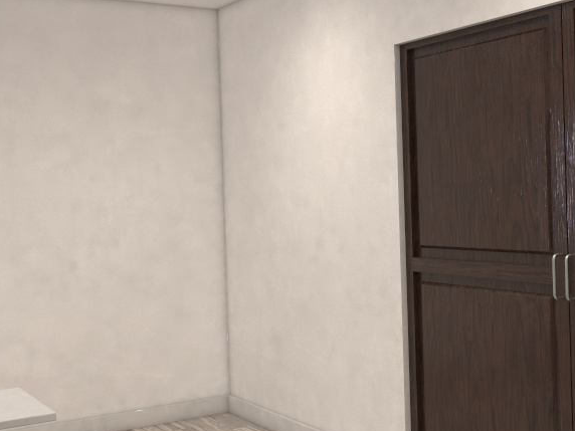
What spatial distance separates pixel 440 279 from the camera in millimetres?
4495

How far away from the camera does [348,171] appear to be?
5.10m

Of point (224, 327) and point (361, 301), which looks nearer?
point (361, 301)

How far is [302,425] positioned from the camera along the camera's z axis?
5624 mm

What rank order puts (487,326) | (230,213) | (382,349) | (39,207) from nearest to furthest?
(487,326), (382,349), (39,207), (230,213)

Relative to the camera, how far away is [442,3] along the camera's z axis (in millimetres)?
4292

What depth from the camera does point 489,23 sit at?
13.3ft

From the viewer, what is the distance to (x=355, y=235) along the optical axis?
5062 millimetres

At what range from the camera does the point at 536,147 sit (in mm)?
3840

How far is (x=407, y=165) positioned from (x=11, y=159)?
2.67m

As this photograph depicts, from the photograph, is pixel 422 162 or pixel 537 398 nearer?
pixel 537 398

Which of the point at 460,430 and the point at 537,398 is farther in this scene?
the point at 460,430

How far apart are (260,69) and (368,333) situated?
202 cm

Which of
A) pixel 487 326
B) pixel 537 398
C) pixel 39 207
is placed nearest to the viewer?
pixel 537 398

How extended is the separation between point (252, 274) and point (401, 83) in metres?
2.07

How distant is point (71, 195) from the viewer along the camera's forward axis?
19.9 feet

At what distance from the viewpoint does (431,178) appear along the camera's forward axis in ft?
14.8

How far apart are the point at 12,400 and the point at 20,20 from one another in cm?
305

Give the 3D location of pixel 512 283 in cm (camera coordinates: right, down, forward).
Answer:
(103, 32, 403)

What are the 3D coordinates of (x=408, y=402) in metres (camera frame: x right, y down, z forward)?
(0.64, 1.00, 4.72)

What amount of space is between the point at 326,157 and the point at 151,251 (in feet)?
5.44

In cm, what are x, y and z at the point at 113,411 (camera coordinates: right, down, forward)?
(-117, 133, 620)

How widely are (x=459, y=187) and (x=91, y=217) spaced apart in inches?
111
